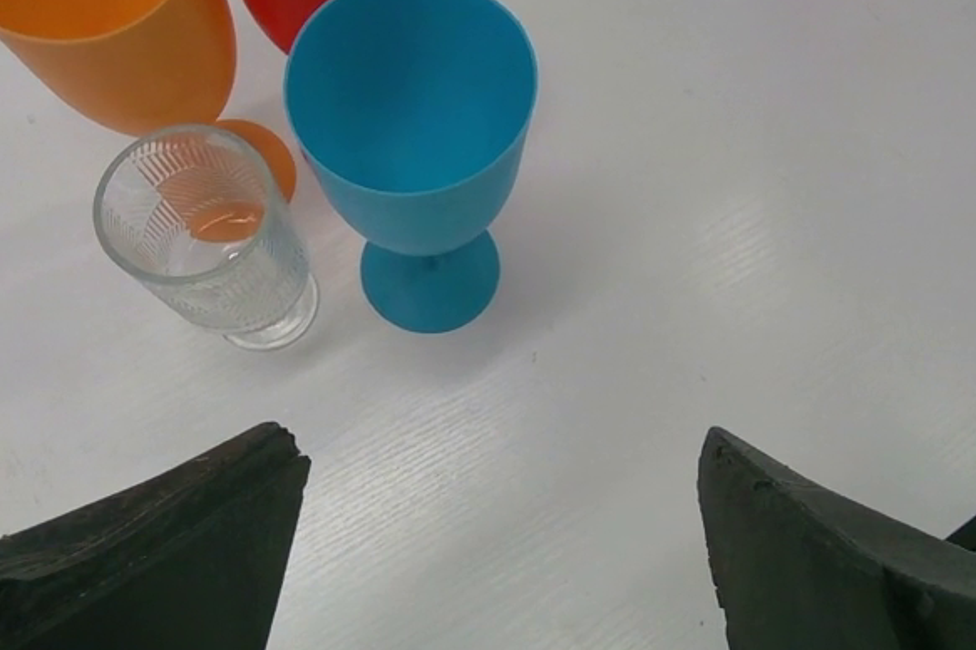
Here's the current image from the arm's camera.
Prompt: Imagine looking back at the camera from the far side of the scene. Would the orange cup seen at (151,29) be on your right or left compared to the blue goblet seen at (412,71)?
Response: right

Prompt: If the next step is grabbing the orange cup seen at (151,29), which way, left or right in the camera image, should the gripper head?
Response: left

